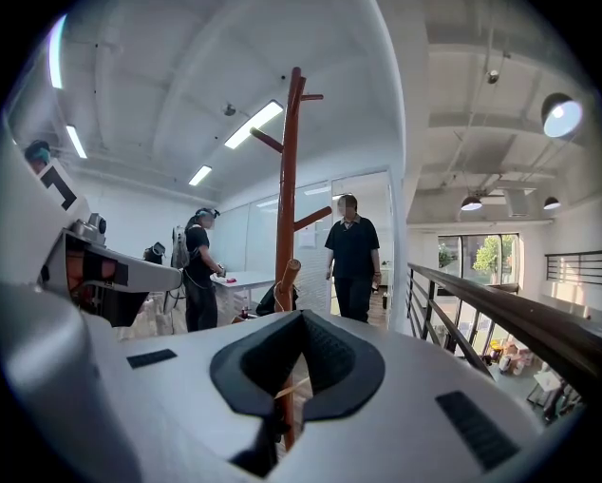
Question: Could you tell me how far apart the coat rack at (x=287, y=161) and the surface at (x=314, y=280) really are (metres)? Tell me briefly.
Answer: It's about 2.18 m.

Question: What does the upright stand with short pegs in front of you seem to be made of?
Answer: Reddish-brown wood

Question: At what distance from the camera does the coat rack at (x=287, y=161) appear (metres)? Tell me briefly.
Answer: 0.27 m from the camera.

Question: how far away is the surface at (x=217, y=229) from the camera in this shot
Measure in metres. Tell me briefly.
Answer: Maybe 4.60 m.

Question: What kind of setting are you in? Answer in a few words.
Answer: An indoor workspace with white walls

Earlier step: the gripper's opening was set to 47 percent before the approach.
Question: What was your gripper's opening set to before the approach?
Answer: It was set to 47 percent.

Question: What's the distance from my viewpoint to the surface at (x=272, y=227) (metres)? Tell me briefly.
Answer: Maybe 2.97 m.

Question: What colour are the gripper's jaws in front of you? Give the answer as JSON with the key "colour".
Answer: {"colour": "black"}

